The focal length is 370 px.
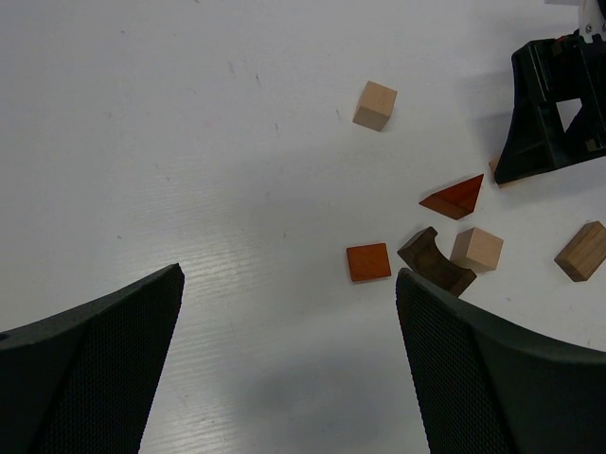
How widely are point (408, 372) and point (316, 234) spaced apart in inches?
5.73

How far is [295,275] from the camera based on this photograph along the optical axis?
0.328 metres

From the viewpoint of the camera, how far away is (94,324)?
0.089 meters

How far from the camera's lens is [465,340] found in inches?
3.28

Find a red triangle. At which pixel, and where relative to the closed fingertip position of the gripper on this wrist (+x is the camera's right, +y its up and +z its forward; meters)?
[454,198], offset (0.144, 0.046, 0.184)

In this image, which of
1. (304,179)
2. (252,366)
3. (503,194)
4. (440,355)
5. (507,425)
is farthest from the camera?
(503,194)

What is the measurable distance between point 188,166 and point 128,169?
0.173 feet

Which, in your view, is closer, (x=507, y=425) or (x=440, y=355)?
(x=507, y=425)

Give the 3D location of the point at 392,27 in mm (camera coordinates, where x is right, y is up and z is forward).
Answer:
(99, 220, 401)

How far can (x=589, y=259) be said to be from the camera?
0.355 m

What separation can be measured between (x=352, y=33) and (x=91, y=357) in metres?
0.402

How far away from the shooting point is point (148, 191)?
0.327 m

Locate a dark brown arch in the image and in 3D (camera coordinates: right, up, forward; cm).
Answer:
[435,266], at (12.1, -3.3, 33.6)

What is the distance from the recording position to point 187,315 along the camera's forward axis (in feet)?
1.012

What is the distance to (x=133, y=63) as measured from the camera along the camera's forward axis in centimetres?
35.1

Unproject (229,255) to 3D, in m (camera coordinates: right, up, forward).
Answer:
(-0.063, -0.023, 0.324)

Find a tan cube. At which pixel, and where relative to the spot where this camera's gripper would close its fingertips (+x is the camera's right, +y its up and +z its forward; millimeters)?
(376, 105), offset (75, 133, 194)

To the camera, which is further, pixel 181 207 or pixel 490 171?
pixel 490 171

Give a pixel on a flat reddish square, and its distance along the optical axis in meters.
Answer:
[368,262], 0.322 meters

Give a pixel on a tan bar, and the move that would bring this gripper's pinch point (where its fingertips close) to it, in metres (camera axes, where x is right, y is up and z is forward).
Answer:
(579, 250), offset (0.276, -0.002, 0.207)

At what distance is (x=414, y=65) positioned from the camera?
394 mm

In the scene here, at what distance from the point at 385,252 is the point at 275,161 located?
0.433 feet
